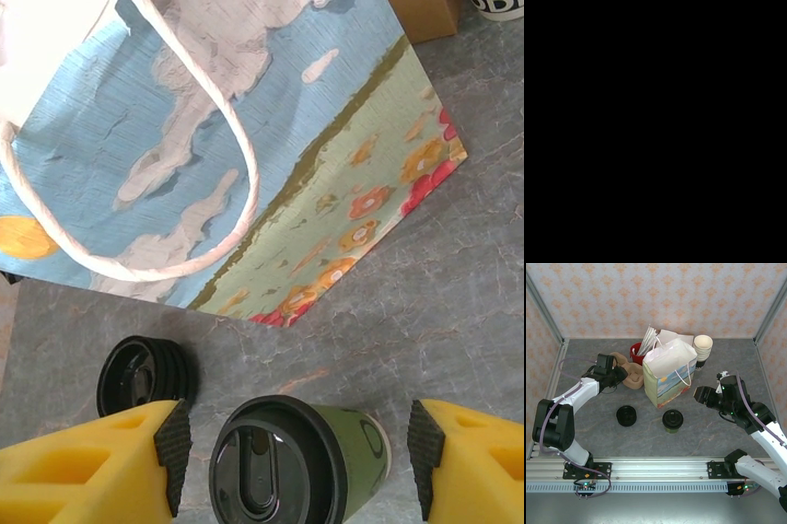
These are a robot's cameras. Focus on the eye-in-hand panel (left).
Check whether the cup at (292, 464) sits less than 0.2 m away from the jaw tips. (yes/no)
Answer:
Yes.
